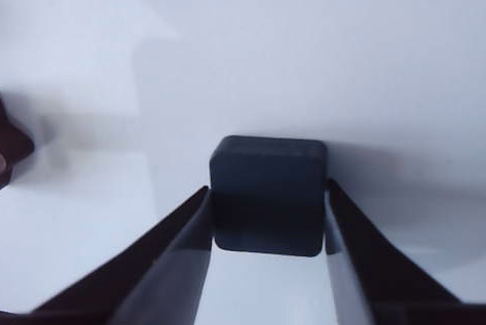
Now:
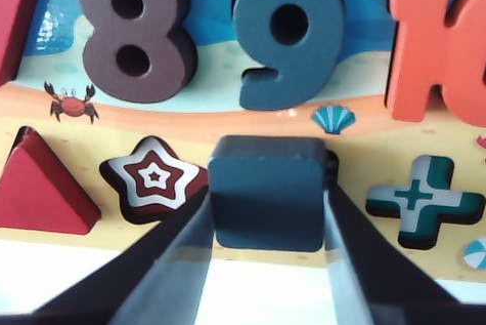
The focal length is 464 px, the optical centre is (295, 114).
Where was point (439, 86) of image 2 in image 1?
out of view
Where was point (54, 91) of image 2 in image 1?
out of view
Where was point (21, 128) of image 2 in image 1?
out of view
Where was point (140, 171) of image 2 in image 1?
out of view
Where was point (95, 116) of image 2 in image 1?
out of view
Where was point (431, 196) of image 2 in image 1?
out of view
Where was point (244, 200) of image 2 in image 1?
moved
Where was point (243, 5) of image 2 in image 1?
out of view
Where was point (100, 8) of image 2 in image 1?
out of view
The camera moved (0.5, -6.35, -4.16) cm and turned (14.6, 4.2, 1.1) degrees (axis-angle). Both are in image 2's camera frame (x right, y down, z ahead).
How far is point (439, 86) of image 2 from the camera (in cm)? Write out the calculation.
Same point in image 1: out of view, so can't triangulate
Depth by eye ≈ 12.2 cm
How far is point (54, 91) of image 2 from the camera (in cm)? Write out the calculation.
Same point in image 1: out of view, so can't triangulate
Depth by eye ≈ 13.1 cm
